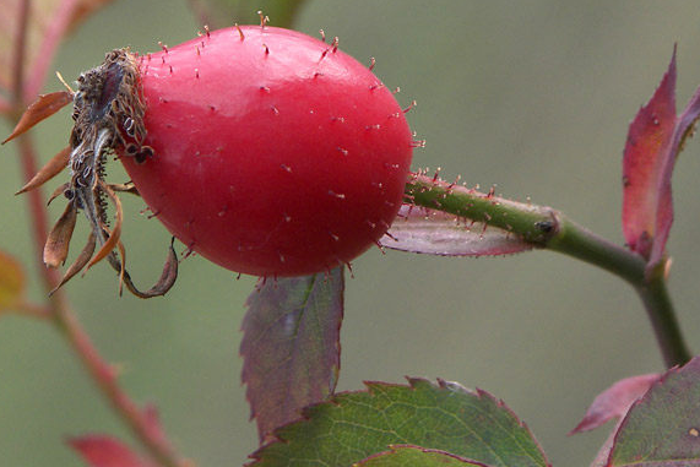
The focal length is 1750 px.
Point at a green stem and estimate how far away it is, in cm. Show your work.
Position in the image: (562, 242)
Endpoints: (414, 174), (689, 351)
Size in pixels = √((689 - 414)² + (351 - 174)²) = 327 px
Actual size ≈ 1.9 cm
Distance from the camera = focal length × actual size / size in pixels = 1750 × 1.9 / 327 = 10.2 cm
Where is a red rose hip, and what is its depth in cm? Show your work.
Position in the image: (237, 152)
Endpoints: (20, 125), (411, 152)
Size in pixels = √((411 - 20)² + (152 - 125)²) = 392 px
Actual size ≈ 2.2 cm
Distance from the camera = focal length × actual size / size in pixels = 1750 × 2.2 / 392 = 9.8 cm
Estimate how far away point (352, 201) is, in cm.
9.7
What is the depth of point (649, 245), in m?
0.106
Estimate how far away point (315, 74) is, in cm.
9.8
